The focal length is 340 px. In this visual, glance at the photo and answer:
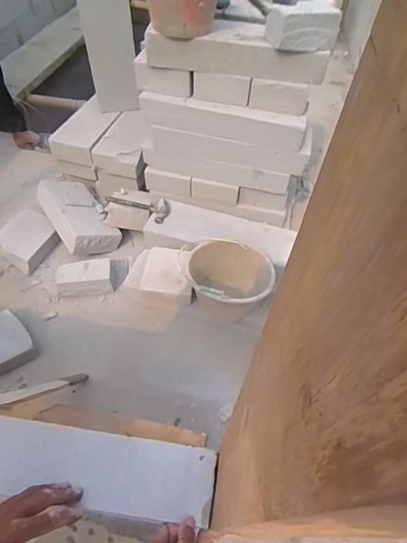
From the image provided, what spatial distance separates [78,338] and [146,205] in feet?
2.00

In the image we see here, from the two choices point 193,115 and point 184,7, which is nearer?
point 184,7

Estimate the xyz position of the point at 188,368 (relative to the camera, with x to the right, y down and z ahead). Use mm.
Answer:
(-51, 341, 1246)

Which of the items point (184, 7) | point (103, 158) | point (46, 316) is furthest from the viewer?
point (103, 158)

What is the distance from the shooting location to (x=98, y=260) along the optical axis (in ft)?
4.75

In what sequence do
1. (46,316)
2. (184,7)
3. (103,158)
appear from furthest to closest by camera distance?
1. (103,158)
2. (46,316)
3. (184,7)

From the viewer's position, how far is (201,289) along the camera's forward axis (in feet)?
3.65

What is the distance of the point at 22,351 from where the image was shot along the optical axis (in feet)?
4.14

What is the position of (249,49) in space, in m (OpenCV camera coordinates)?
(0.153, -0.742, 1.108)

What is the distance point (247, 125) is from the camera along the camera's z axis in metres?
1.25

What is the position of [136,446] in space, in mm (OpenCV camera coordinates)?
(-103, 273, 559)

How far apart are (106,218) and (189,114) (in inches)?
23.88

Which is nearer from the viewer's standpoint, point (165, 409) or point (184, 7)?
point (184, 7)

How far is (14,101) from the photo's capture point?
2077mm

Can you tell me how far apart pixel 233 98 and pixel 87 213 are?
81.3 centimetres

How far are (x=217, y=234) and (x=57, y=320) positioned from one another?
0.72 m

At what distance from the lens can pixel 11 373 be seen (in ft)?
4.13

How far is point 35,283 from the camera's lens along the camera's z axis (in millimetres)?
1507

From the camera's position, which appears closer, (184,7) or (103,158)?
(184,7)

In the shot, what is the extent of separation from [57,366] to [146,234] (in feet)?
1.94

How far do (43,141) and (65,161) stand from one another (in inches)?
19.81

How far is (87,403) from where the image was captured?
119.9cm

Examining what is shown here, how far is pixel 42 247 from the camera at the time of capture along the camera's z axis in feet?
5.12
